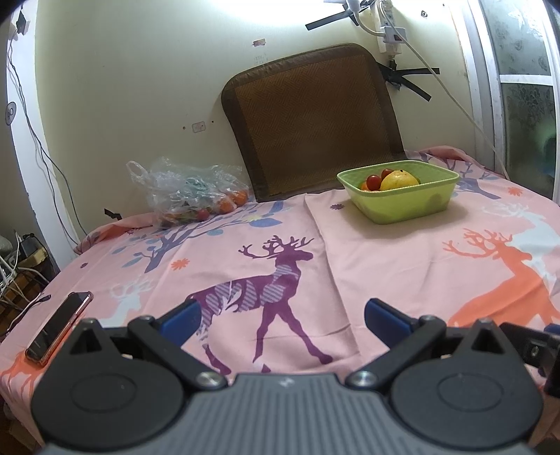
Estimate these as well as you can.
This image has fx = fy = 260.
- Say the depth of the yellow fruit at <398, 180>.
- Roughly 13.6 in from the viewpoint.
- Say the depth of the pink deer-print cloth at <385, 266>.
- Roughly 10.4 in from the viewpoint.
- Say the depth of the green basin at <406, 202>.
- Roughly 12.8 in from the viewpoint.
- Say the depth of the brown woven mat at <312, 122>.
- Roughly 22.0 in from the viewpoint.
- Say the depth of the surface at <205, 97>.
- Roughly 21.5 in from the viewpoint.
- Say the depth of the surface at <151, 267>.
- Roughly 15.5 in from the viewpoint.
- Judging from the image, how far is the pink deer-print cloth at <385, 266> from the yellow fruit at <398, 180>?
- 6.0 in
